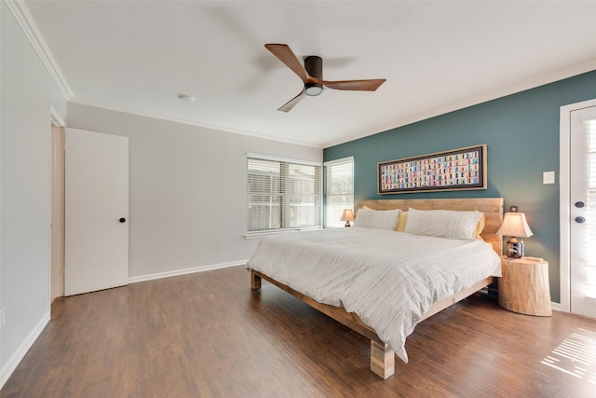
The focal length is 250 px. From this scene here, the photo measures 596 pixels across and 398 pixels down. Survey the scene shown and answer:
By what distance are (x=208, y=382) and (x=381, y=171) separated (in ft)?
12.6

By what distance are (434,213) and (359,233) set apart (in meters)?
0.97

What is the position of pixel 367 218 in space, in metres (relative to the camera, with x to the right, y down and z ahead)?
(1.12, 0.32, 3.99)

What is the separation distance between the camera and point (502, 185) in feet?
9.73

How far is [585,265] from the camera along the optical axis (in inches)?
94.3

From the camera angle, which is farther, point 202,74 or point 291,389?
point 202,74

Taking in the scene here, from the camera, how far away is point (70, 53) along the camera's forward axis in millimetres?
2174

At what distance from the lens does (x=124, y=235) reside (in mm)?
3307

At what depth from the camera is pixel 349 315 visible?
1806mm

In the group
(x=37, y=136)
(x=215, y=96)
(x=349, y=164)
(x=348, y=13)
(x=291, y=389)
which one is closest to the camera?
(x=291, y=389)

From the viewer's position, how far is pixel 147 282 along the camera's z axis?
3447mm

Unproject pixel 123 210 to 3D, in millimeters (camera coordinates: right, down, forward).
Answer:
(-2338, 150, 3307)

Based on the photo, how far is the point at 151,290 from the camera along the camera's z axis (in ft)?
10.3

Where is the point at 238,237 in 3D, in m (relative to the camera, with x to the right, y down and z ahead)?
(-1.06, 0.69, 4.44)

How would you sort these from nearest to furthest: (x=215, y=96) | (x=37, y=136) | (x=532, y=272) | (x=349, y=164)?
(x=37, y=136) < (x=532, y=272) < (x=215, y=96) < (x=349, y=164)

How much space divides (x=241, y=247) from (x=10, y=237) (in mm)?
3056

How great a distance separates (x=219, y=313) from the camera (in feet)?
8.11

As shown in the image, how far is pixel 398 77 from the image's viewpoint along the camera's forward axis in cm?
261

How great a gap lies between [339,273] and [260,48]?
1.99 m

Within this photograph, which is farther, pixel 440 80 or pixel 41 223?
pixel 440 80

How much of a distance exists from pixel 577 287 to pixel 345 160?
3.63 metres

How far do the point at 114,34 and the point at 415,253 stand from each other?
293 cm

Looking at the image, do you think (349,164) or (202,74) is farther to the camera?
(349,164)
